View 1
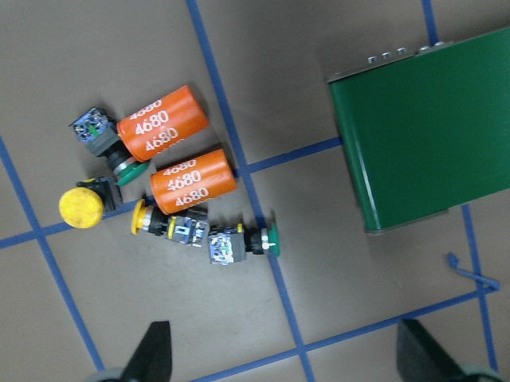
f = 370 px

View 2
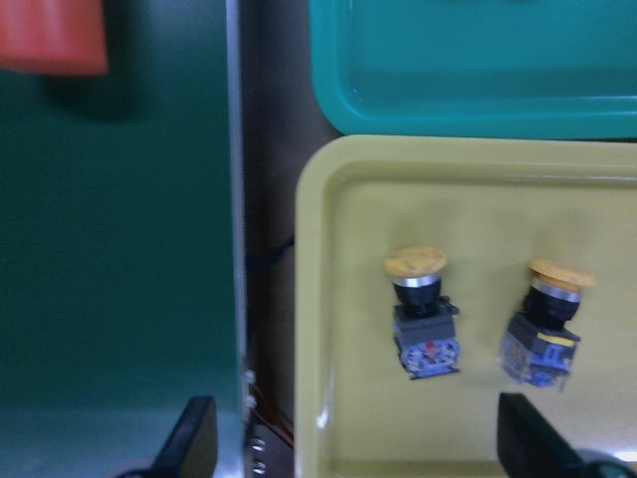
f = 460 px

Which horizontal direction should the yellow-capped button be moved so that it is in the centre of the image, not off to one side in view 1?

right

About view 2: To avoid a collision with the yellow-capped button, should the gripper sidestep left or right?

left

